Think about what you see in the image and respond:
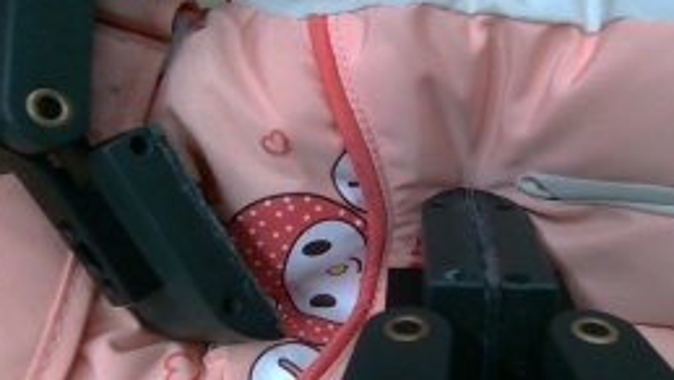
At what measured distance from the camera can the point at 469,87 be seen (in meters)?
0.09

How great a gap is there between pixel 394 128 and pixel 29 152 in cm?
6.1

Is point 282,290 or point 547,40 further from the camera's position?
point 282,290

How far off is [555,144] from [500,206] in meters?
0.01

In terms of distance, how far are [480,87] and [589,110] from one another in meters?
0.02

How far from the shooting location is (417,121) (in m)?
0.11

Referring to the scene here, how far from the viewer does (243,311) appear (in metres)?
0.10

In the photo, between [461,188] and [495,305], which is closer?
[495,305]

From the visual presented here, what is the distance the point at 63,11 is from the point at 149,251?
0.04 metres

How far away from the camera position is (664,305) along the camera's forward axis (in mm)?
88

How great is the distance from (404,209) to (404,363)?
40 millimetres

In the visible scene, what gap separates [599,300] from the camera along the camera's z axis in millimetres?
91

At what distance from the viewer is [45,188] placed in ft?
0.33

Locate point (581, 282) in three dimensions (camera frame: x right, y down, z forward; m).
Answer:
(0.041, 0.016, 0.091)

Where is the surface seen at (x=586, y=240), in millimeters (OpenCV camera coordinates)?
(41, 8, 89)

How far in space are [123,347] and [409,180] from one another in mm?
73

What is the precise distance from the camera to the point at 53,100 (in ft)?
0.31

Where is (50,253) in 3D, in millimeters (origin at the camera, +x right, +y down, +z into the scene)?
(-58, 13, 125)

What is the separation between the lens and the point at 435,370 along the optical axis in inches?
2.35

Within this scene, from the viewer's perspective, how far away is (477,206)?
9.3 cm
